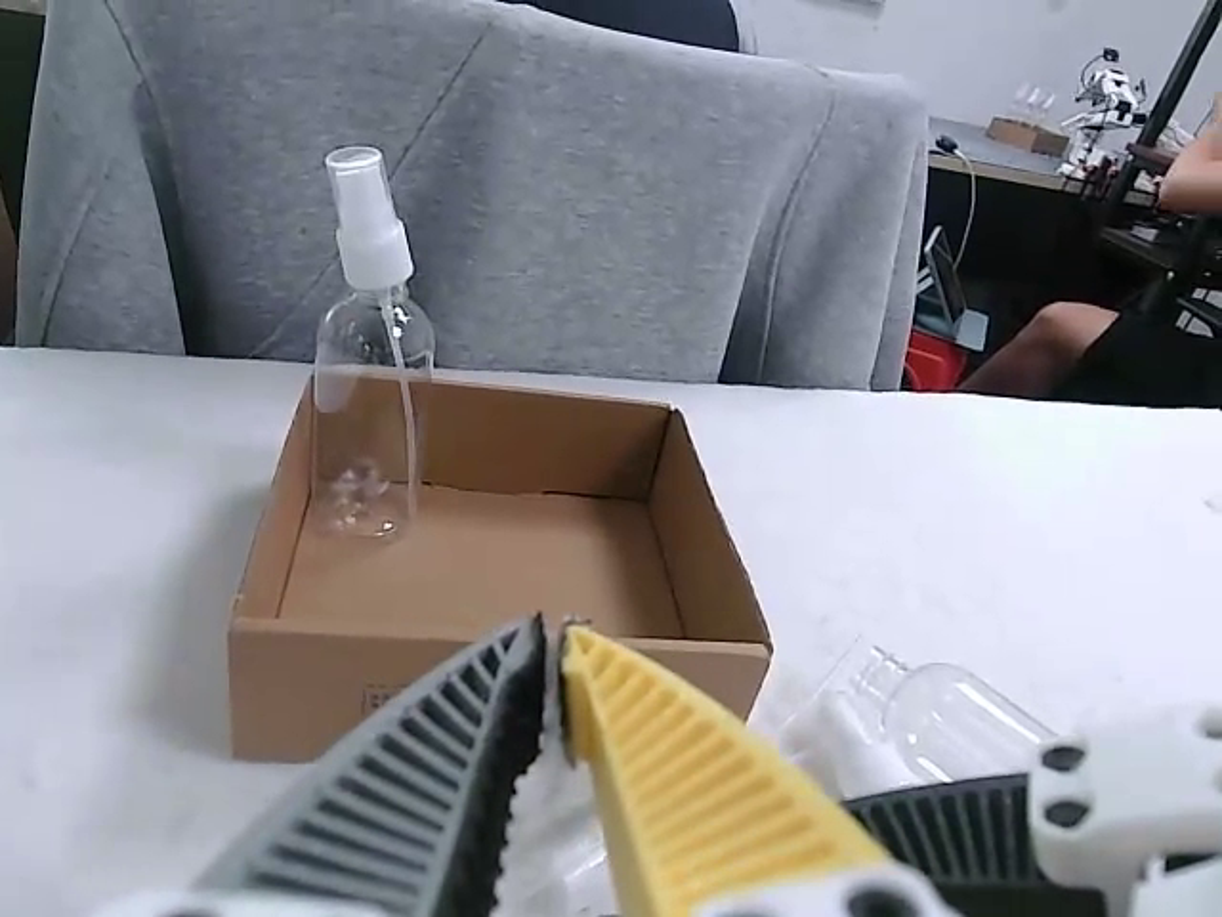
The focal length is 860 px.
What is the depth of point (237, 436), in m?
0.385
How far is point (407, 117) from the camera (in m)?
0.401
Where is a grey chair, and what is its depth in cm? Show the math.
Position in the image: (575, 191)
Edges: (27, 162), (922, 209)
Size in pixels = sqrt((922 - 27)^2 + (209 - 162)^2) = 896 px
Real size ≈ 46.5 cm
Distance from the camera = focal length * real size / size in pixels = 860 * 46.5 / 896 = 44.6 cm
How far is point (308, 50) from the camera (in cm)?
37.9
